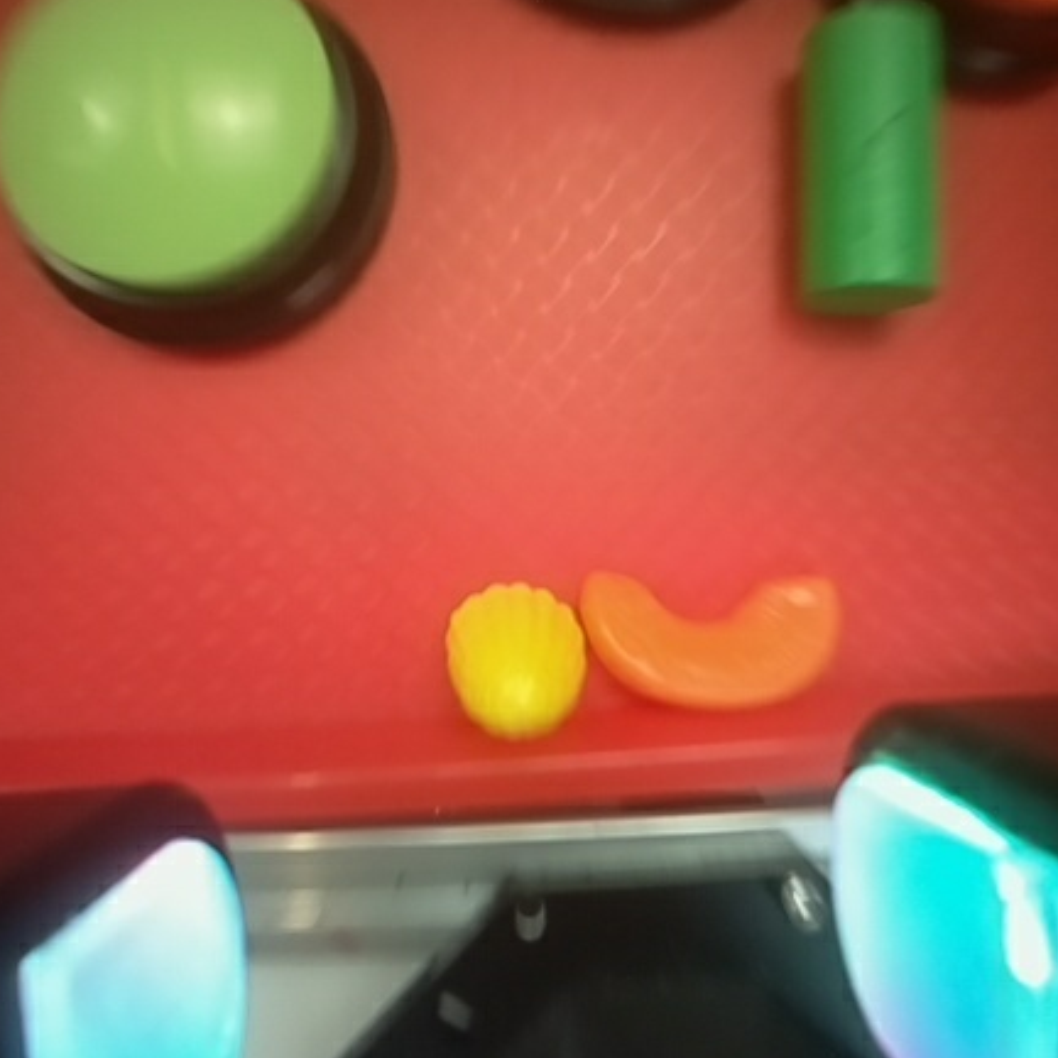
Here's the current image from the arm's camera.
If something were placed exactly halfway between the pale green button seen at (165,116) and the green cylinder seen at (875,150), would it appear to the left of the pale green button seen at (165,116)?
no
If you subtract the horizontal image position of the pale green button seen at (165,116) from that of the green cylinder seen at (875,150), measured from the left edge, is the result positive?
yes
